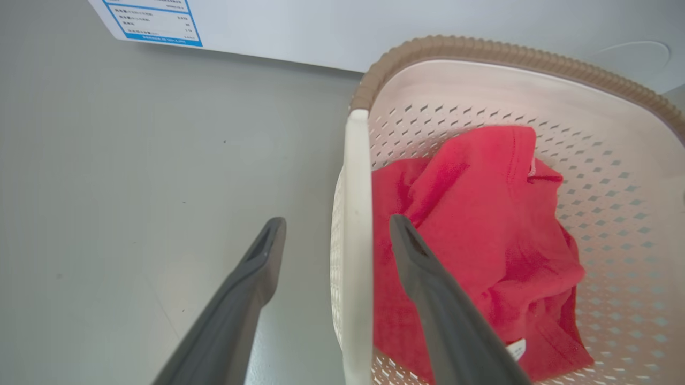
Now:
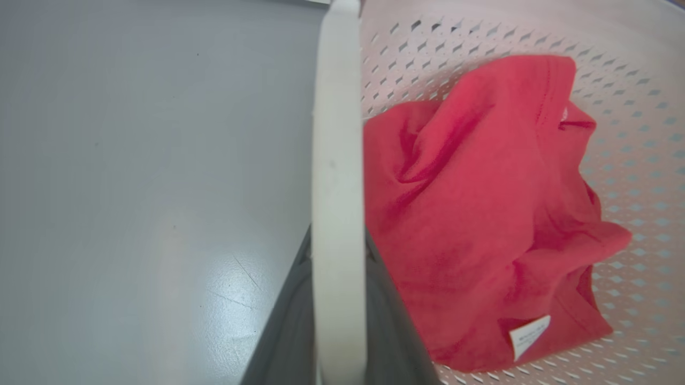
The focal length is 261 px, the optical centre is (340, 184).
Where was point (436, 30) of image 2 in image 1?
[424, 111]
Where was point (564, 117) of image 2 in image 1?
[532, 173]
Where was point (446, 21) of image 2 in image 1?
[431, 105]
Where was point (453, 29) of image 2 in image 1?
[436, 110]
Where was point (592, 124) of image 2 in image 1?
[558, 178]
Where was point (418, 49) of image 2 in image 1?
[411, 123]
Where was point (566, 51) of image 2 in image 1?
[528, 122]
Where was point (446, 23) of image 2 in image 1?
[431, 106]
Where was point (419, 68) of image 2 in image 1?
[413, 135]
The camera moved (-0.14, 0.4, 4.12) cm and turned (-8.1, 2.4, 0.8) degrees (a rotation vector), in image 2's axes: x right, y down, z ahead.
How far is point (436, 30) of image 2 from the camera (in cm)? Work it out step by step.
Match in image 1: (424, 111)
Lens distortion: small
With the camera's turn undone = (424, 111) rotated by (8.1, -2.4, -0.8) degrees = (415, 69)
Shift in y = 69 - 30 = 39 px
Pixels from centre = 69 - 184 = -115 px
Depth = (focal length * move down - pixels from centre * move ahead) / shift = (261 * 0.4 - (-115) * 4.12) / 39 = (104.4 - (-473.8)) / 39 = 578.2 / 39 = 14.8 cm
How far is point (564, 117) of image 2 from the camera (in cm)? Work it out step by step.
Match in image 1: (532, 173)
Lens distortion: too large to triangulate
Depth by eye: about 16.2 cm
